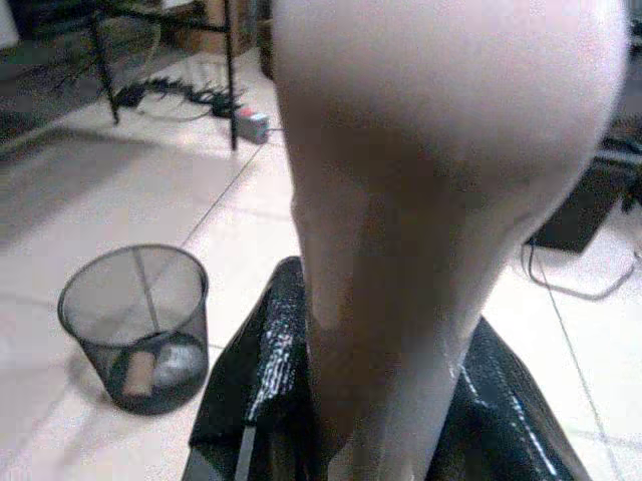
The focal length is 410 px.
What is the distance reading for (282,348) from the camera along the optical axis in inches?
2.37

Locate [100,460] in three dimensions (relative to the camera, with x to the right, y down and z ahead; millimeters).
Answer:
(-373, 368, 682)

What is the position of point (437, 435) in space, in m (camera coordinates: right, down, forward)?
(0.017, 0.028, 0.060)

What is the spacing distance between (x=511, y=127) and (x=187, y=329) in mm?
695

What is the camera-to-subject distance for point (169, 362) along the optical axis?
694 mm

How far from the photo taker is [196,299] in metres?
0.755

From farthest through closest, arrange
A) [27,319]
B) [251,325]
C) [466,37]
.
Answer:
1. [27,319]
2. [251,325]
3. [466,37]

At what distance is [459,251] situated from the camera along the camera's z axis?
0.057m

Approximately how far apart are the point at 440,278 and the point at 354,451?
0.094 feet

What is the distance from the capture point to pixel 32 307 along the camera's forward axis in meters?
0.899

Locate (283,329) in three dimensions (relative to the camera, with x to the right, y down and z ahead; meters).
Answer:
(-0.006, 0.014, 0.063)

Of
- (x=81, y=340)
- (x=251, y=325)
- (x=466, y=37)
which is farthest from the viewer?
(x=81, y=340)

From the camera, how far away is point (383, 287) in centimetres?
6.1

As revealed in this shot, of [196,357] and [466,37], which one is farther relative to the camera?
[196,357]

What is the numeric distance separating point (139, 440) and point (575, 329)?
3.182 feet

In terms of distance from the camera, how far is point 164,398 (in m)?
0.722

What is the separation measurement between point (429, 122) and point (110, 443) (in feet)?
2.750

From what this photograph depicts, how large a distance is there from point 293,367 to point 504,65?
0.155ft

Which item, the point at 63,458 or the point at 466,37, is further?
the point at 63,458

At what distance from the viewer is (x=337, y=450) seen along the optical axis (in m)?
0.062

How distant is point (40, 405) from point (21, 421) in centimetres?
3.4

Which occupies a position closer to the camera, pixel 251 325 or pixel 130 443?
pixel 251 325

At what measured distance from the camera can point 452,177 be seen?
5.2 centimetres
